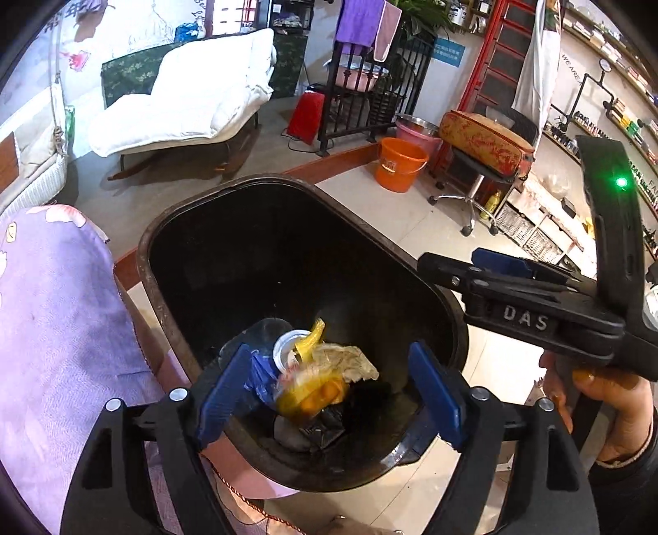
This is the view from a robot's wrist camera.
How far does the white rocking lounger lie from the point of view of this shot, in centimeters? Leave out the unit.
83.7
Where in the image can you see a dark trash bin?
column 142, row 263
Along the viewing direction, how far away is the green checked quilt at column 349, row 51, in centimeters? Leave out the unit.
No green checked quilt visible.
